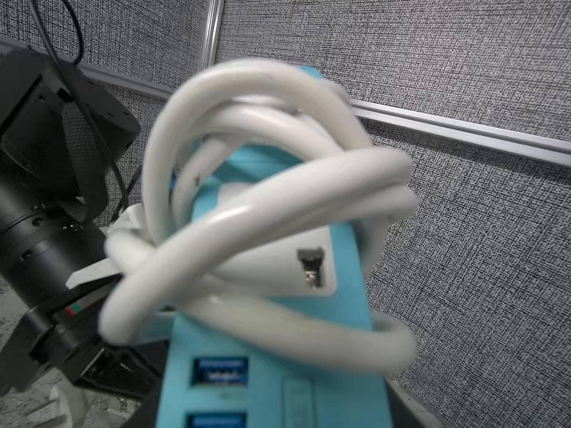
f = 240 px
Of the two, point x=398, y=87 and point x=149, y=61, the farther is point x=149, y=61.
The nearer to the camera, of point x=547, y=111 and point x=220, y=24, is point x=547, y=111.
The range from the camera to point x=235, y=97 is 0.06m.
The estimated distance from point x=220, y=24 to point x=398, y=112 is 0.65m.
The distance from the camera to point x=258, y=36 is 0.68m.
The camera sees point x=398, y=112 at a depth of 0.46m.
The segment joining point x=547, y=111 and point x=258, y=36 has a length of 0.66m.
